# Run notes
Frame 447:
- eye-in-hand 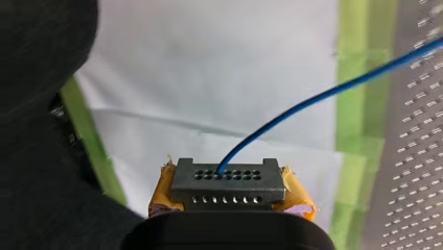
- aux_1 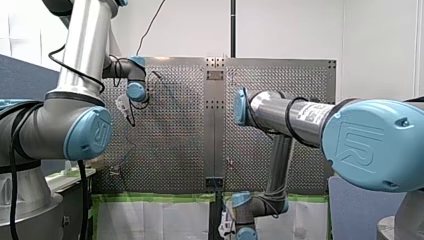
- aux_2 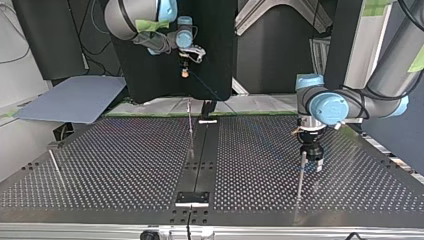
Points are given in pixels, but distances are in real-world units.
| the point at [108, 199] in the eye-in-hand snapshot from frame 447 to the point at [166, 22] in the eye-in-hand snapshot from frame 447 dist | 38.5 centimeters |
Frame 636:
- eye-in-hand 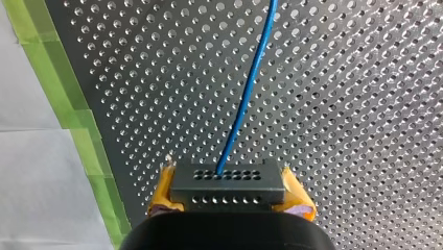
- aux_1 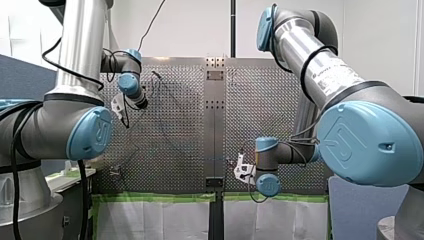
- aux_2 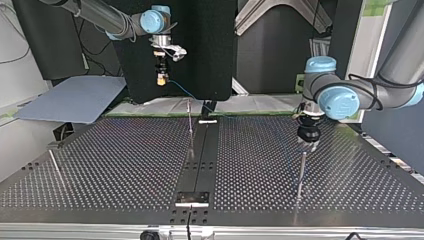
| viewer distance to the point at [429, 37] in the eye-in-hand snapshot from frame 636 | 35.1 centimeters |
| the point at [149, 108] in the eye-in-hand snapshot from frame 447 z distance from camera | 47.1 centimeters |
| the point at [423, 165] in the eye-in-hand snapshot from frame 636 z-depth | 43.6 centimeters |
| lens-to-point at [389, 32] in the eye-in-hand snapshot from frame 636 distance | 35.1 centimeters |
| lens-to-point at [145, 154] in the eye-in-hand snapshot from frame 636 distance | 45.6 centimeters |
